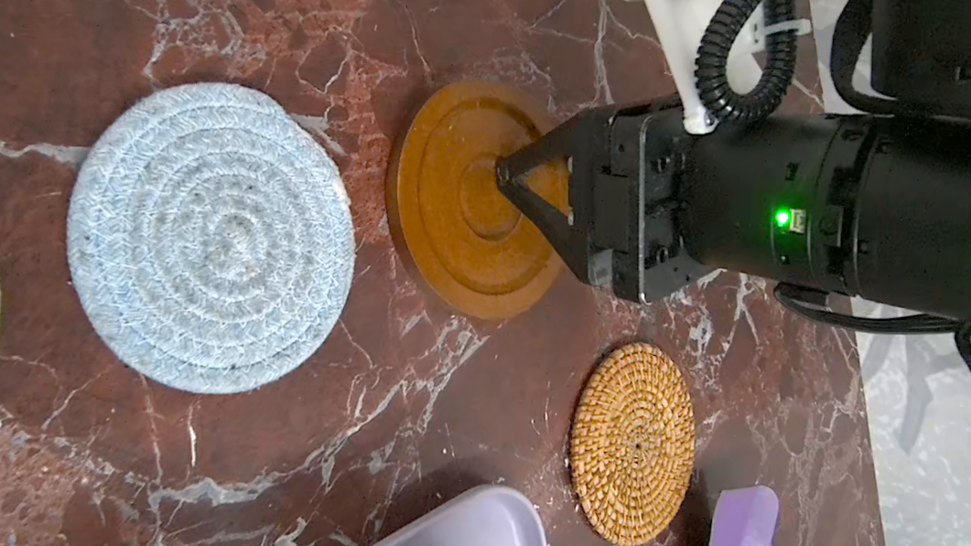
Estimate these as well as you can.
Q1. Find the depth of the grey-blue coaster.
A1. Around 229 millimeters.

Q2. Set the gripper width for the grey-blue coaster: how wide is it?
A2. roughly 106 millimeters

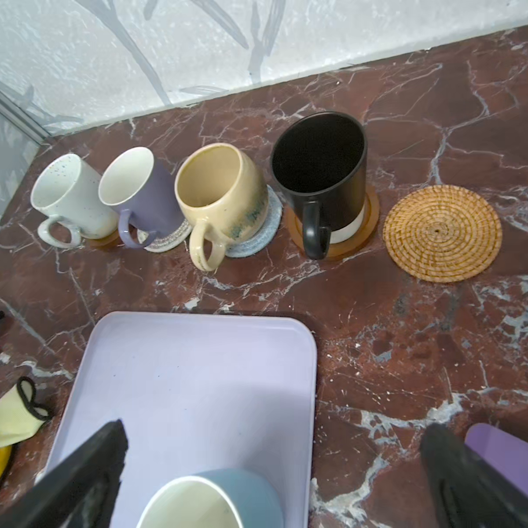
Q3. Find the depth of the tray.
A3. Around 330 millimeters.

Q4. Set the gripper width for the black mug: how wide is it?
A4. roughly 70 millimeters

